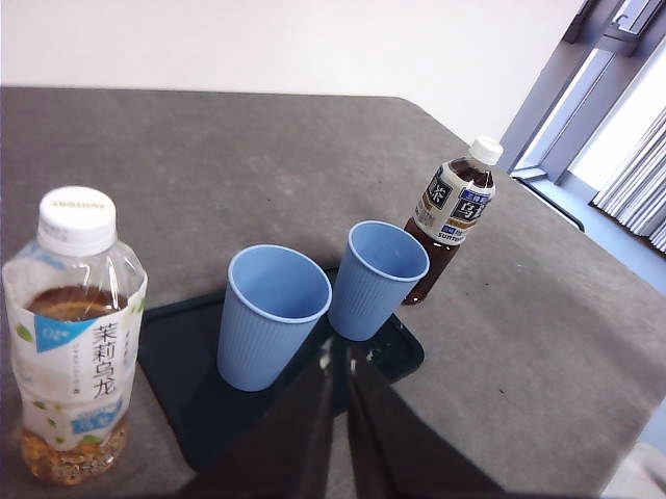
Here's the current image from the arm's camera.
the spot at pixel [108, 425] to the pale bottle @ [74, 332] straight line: 101 mm.
